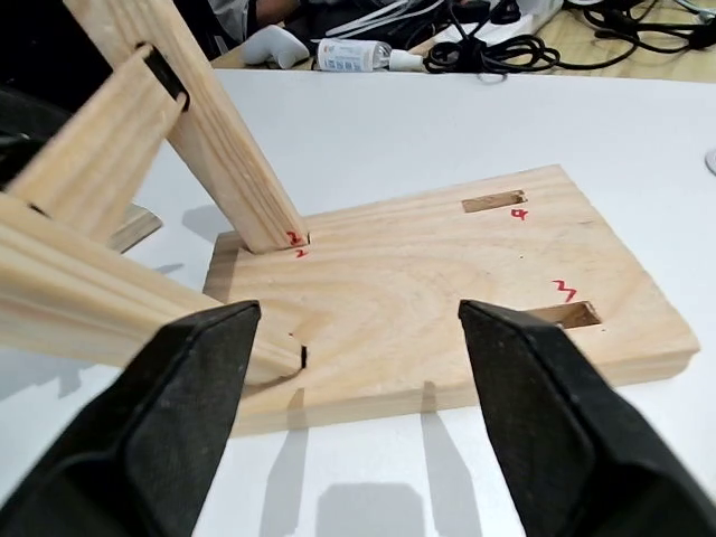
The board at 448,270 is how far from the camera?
0.186 m
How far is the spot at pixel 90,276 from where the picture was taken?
0.092 m
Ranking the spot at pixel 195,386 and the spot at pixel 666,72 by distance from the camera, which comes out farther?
the spot at pixel 666,72
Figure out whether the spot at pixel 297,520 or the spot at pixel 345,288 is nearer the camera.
the spot at pixel 297,520
